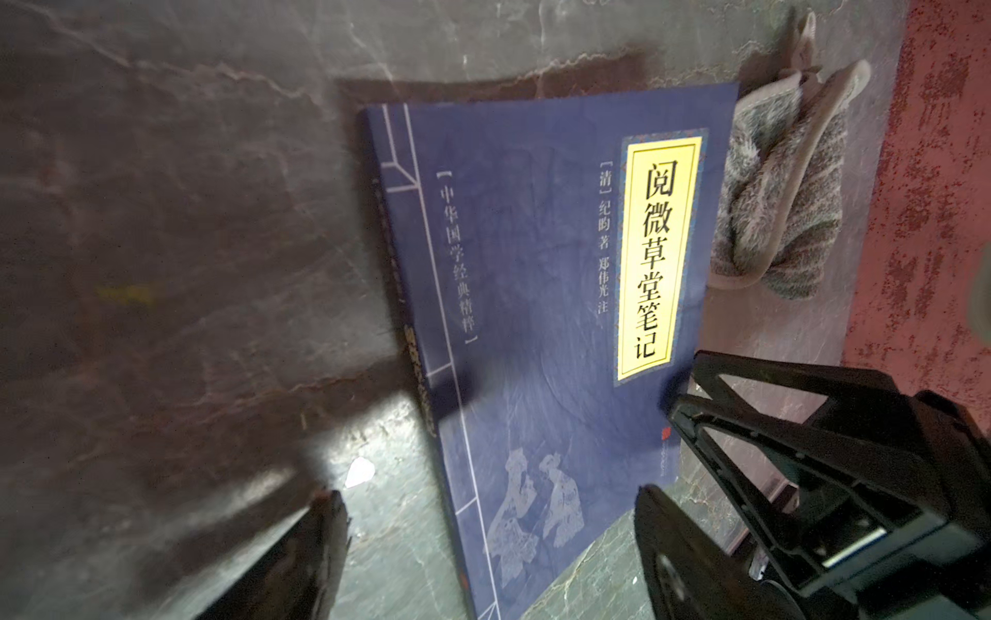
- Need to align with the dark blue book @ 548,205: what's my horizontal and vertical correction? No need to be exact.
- Approximately 2 cm to the right and 6 cm up.
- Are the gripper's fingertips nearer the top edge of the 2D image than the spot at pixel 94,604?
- Yes.
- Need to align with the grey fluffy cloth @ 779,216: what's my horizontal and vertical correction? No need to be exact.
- Approximately 17 cm to the right and 4 cm up.
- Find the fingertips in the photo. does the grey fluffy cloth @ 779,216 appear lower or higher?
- The grey fluffy cloth @ 779,216 is higher in the photo.
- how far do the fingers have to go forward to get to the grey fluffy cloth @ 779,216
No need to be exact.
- 14 cm more.
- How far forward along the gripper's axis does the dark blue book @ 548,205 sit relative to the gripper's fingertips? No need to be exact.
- I'd say 6 cm.
